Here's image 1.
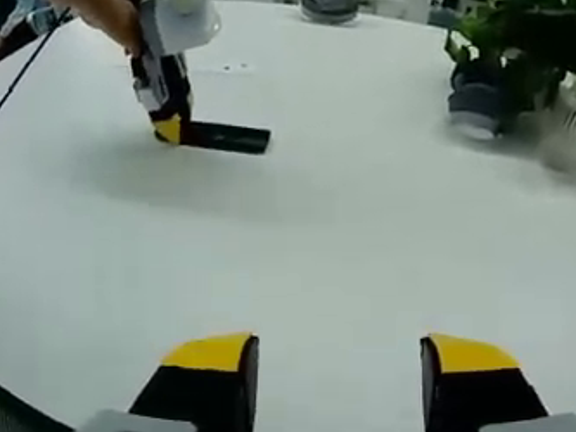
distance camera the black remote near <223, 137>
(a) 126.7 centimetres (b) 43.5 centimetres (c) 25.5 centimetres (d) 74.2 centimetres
(b) 43.5 centimetres
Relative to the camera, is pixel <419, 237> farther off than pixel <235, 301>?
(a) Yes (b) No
(a) Yes
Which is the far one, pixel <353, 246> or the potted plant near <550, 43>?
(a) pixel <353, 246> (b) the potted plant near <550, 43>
(b) the potted plant near <550, 43>
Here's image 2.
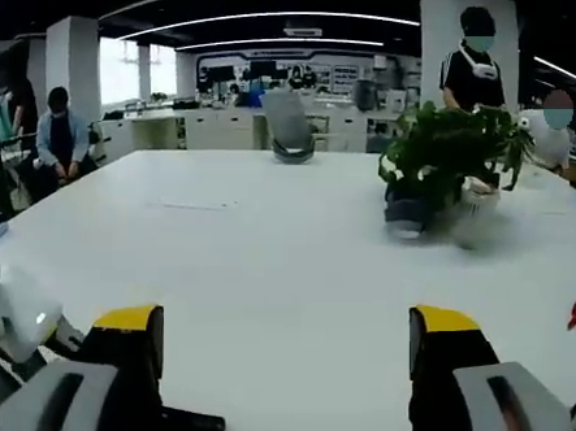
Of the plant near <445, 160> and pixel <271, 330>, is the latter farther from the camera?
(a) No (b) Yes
(a) No
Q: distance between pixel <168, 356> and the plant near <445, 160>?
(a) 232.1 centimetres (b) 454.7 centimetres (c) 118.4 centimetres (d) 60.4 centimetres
(d) 60.4 centimetres
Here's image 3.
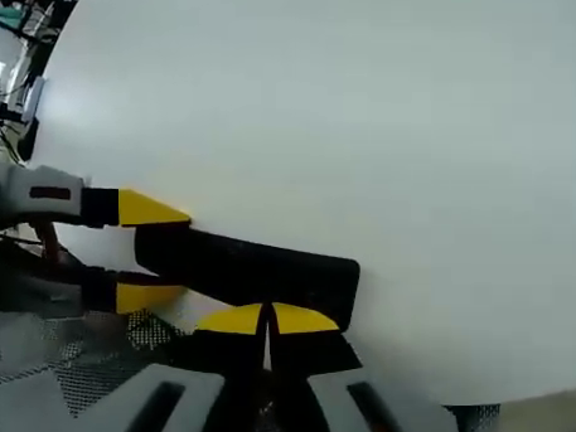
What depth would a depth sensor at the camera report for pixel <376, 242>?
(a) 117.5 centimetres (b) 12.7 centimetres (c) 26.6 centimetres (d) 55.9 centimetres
(b) 12.7 centimetres
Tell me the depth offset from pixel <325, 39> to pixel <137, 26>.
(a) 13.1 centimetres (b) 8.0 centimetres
(b) 8.0 centimetres
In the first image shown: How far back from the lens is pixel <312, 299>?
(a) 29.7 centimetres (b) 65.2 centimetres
(a) 29.7 centimetres
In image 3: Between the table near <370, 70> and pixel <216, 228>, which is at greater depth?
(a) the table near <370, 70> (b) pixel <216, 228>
(b) pixel <216, 228>
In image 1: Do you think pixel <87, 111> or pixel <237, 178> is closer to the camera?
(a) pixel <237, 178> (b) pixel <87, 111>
(a) pixel <237, 178>
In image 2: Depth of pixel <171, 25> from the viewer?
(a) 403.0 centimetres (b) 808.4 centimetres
(a) 403.0 centimetres
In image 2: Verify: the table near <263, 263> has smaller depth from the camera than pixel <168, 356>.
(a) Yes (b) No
(b) No
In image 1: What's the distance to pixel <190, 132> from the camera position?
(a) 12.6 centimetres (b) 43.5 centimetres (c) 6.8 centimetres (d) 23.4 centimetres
(b) 43.5 centimetres
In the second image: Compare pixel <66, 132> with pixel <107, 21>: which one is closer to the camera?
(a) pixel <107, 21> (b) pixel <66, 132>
(b) pixel <66, 132>
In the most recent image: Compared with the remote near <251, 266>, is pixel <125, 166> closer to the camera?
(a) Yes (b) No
(b) No
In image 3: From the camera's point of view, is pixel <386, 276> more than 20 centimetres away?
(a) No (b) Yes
(a) No
